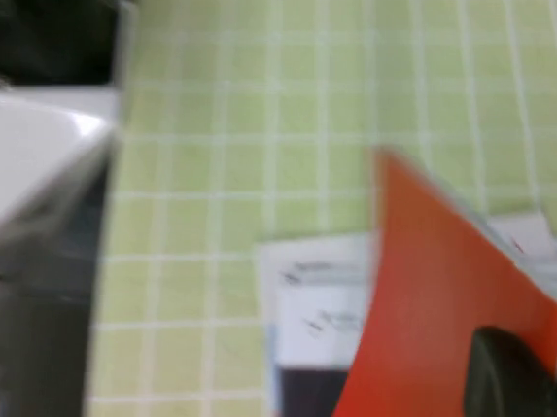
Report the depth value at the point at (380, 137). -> 45.8 cm
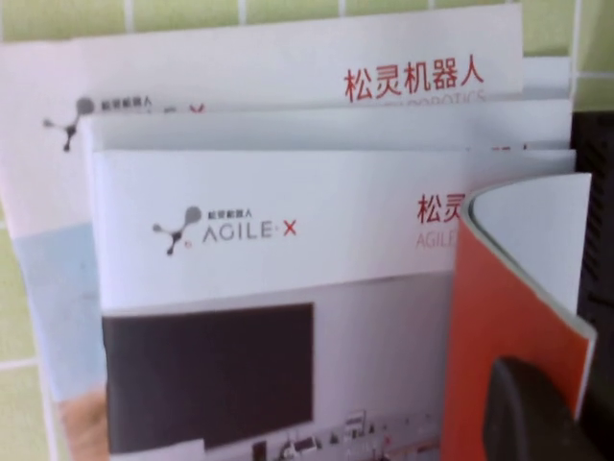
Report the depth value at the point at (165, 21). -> 20.3 cm
